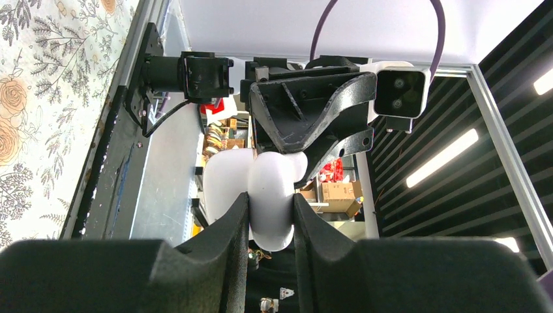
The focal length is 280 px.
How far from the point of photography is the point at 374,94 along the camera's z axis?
23.1 cm

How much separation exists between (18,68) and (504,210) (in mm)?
3263

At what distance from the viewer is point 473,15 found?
2.518 ft

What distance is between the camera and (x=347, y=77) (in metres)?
0.219

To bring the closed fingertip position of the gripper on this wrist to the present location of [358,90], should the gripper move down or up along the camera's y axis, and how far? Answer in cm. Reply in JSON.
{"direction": "up", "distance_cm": 7.2}

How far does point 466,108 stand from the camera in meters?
2.703

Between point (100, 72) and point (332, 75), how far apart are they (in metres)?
0.319

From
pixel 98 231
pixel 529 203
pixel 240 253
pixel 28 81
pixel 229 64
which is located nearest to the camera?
pixel 240 253

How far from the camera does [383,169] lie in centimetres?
401.7

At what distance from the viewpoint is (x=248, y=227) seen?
120 millimetres

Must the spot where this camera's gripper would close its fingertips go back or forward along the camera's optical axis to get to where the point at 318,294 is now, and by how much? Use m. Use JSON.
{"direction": "back", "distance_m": 0.087}

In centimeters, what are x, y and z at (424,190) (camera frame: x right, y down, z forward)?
(182.1, 38.8, 345.2)

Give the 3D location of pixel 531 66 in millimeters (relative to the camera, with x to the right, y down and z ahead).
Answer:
(1878, -684, 2053)

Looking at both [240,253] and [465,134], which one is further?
[465,134]

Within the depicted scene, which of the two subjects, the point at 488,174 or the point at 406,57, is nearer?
the point at 406,57

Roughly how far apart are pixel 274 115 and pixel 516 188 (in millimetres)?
864

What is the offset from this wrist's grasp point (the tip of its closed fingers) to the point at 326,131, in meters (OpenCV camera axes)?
(0.041, -0.041, 0.075)

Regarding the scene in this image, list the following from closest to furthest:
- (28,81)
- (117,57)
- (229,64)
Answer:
(28,81), (117,57), (229,64)

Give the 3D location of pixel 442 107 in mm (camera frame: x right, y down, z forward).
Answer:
(1780, -563, 3007)

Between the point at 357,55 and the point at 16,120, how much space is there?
0.860 m

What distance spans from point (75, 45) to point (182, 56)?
18.2 centimetres

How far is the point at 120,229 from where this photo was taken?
1.388ft

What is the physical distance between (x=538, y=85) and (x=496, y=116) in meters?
1.769

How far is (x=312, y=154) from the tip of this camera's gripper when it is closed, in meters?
0.052

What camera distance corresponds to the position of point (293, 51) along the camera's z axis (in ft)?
2.847

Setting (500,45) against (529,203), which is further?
(500,45)

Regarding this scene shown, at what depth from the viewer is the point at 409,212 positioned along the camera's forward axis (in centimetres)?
371.1
